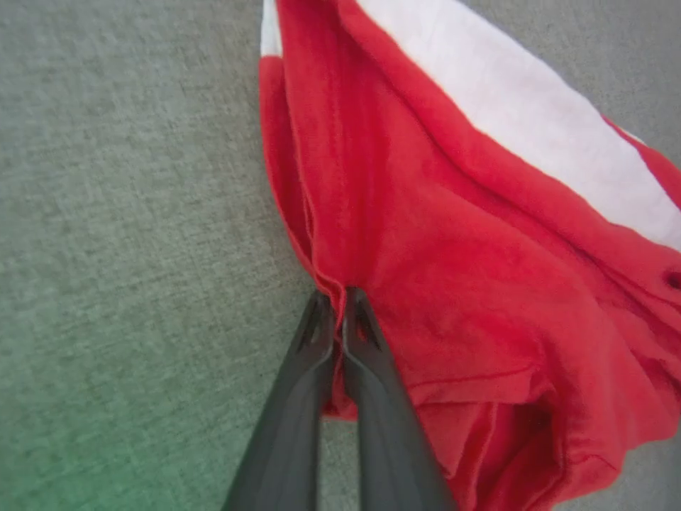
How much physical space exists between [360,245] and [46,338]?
7.9 cm

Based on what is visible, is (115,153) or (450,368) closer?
(115,153)

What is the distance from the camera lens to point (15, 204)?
0.249 ft

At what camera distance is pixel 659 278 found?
0.159m

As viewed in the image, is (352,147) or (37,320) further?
(352,147)

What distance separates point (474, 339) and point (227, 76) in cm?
10.6

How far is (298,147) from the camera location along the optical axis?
10.1 cm

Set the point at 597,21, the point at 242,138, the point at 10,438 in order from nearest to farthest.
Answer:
the point at 10,438 → the point at 242,138 → the point at 597,21

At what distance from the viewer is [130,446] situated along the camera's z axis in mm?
81

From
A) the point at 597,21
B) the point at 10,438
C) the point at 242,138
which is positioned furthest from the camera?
the point at 597,21

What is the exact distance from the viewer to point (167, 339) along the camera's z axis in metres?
0.085

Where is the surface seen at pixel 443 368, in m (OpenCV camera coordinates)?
(0.031, 0.035, 0.108)

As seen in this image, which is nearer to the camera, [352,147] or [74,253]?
[74,253]

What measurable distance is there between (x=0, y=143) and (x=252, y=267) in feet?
0.204

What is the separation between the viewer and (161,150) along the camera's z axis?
89 millimetres

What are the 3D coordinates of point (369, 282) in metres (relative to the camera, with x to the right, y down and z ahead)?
(0.009, 0.008, 0.107)

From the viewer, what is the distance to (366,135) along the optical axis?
0.113 metres

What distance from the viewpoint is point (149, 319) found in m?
0.084

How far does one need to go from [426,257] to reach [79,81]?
0.104m

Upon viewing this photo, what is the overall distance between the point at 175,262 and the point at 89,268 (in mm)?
18

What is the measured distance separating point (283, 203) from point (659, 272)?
180 millimetres

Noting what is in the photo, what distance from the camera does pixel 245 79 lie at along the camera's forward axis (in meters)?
0.101

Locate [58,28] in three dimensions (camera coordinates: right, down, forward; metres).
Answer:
(-0.069, -0.056, 0.083)
